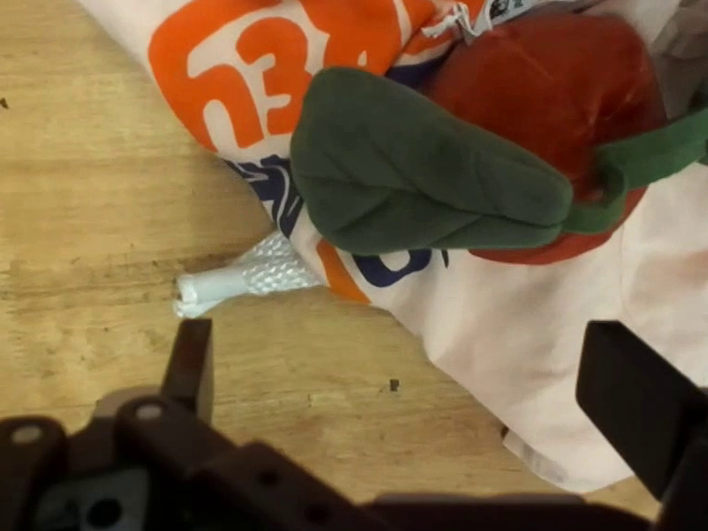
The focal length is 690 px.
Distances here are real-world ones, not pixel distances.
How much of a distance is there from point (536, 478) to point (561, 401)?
7.0 cm

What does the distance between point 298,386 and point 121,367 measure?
8.2 cm

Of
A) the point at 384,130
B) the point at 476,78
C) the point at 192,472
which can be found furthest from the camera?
the point at 476,78

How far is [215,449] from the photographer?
0.101m

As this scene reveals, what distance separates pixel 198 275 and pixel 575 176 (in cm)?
15.2

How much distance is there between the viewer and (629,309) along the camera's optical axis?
0.298m

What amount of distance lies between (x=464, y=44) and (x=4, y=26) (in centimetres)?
17.9

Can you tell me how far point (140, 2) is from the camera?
0.693 feet

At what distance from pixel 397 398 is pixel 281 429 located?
57mm

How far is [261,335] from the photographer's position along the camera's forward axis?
31.0 centimetres

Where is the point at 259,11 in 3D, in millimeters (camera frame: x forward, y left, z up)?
(213, 30, 80)

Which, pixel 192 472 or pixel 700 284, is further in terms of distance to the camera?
pixel 700 284

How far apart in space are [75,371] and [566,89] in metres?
0.237

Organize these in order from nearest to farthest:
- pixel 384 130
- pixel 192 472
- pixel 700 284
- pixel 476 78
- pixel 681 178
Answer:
pixel 192 472 < pixel 384 130 < pixel 476 78 < pixel 681 178 < pixel 700 284

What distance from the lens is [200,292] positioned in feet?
0.918

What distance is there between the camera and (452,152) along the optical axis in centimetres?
17.7

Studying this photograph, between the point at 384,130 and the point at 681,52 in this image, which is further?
the point at 681,52

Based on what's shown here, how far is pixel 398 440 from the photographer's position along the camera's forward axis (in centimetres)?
33.5

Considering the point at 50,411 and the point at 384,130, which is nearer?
the point at 384,130

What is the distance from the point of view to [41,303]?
29.4 cm

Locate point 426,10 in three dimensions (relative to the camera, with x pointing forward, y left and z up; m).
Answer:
(0.210, -0.021, 0.077)

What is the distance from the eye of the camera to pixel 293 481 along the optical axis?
91 mm

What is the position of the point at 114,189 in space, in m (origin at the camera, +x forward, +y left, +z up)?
(0.282, 0.102, 0.032)
